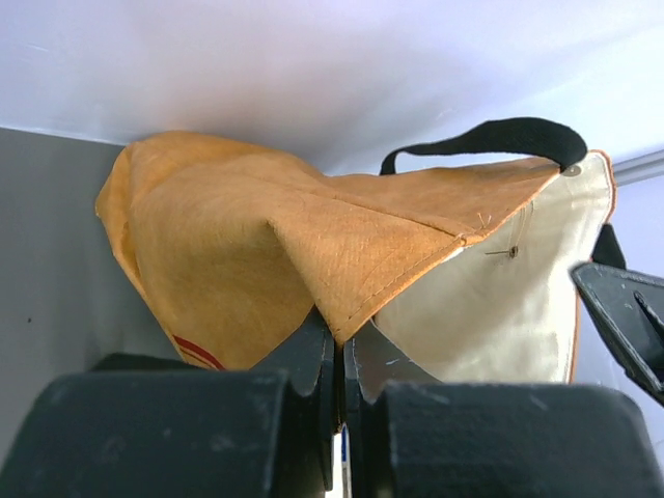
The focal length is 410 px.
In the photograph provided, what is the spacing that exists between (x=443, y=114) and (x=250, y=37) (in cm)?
20.2

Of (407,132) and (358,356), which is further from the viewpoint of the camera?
(407,132)

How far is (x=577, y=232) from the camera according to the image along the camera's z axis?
25.5 cm

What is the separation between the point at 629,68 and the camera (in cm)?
32.9

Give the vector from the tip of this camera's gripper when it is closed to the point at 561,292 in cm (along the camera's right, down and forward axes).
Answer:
(13.9, 0.7, 10.1)

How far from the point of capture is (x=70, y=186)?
0.987ft

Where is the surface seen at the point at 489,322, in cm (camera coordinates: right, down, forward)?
(10.1, 4.8, 27.0)

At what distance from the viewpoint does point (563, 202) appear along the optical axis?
26.3cm

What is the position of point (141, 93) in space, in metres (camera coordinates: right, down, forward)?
(-0.131, -0.104, 0.269)

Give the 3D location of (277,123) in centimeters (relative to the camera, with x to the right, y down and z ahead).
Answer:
(-5.1, -10.6, 34.2)

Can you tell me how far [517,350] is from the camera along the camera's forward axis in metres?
0.257

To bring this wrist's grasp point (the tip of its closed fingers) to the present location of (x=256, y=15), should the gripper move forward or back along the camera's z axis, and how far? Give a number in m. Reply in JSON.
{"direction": "forward", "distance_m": 0.066}

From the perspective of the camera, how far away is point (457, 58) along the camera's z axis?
11.10 inches

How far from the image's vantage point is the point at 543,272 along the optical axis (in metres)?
0.256

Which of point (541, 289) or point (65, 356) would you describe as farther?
point (65, 356)

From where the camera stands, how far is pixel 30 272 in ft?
0.904

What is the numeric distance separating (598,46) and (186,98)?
11.71 inches

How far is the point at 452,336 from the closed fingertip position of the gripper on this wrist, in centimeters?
15.1

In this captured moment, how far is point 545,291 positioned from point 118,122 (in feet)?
1.053

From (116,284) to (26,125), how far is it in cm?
12.9

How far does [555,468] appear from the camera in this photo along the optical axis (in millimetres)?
29

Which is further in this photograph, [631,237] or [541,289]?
[631,237]

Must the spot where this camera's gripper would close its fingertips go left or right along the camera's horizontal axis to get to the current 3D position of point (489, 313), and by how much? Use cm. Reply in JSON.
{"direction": "right", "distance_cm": 10.1}

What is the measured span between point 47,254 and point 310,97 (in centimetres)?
22.1

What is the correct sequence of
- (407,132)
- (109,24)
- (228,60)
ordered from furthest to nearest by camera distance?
(407,132), (228,60), (109,24)

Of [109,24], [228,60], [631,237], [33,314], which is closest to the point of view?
[109,24]

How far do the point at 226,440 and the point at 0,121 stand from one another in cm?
34.5
